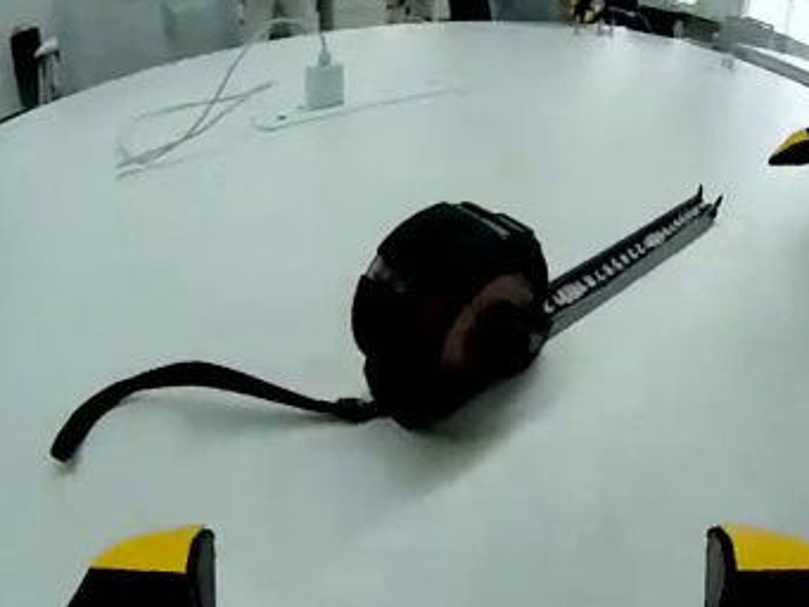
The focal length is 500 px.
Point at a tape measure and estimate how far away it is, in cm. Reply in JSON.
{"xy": [461, 307], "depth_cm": 17.8}
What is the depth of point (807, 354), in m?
0.276
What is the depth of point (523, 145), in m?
0.492
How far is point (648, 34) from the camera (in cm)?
165.5
